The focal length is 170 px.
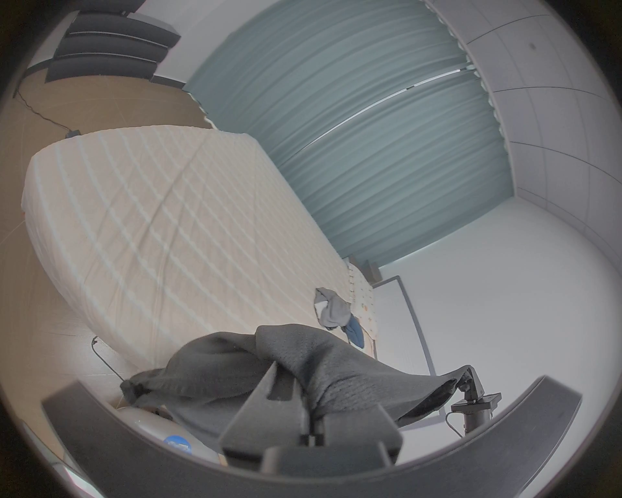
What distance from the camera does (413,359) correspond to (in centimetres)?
101.7

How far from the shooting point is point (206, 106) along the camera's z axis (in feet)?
4.326

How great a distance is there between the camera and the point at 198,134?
631 millimetres

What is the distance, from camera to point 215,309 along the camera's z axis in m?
0.408

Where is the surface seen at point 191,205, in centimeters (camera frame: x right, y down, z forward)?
(-39.1, -14.2, 47.6)

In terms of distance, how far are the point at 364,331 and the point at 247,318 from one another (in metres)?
1.155

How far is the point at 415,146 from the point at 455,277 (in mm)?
1351

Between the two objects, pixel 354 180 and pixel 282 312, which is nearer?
pixel 282 312

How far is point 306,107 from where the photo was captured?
4.246ft

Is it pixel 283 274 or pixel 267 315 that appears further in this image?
pixel 283 274

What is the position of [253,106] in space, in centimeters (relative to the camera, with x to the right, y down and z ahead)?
(-56.2, -141.5, 131.3)

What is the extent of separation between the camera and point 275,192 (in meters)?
1.101

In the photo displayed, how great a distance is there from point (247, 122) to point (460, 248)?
2647mm

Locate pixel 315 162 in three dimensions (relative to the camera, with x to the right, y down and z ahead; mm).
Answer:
(57, -852, 1568)

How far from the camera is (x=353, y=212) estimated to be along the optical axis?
1.791 m

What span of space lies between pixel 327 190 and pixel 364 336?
143.4cm

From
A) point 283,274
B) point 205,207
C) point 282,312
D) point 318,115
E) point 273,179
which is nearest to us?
point 205,207

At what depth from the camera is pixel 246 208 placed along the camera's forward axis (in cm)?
73.3

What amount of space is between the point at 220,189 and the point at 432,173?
193.8 cm

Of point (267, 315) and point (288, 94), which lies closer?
point (267, 315)

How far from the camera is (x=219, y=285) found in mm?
454

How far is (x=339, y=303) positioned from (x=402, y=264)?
1433 millimetres

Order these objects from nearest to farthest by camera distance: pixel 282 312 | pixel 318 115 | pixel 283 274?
pixel 282 312 → pixel 283 274 → pixel 318 115
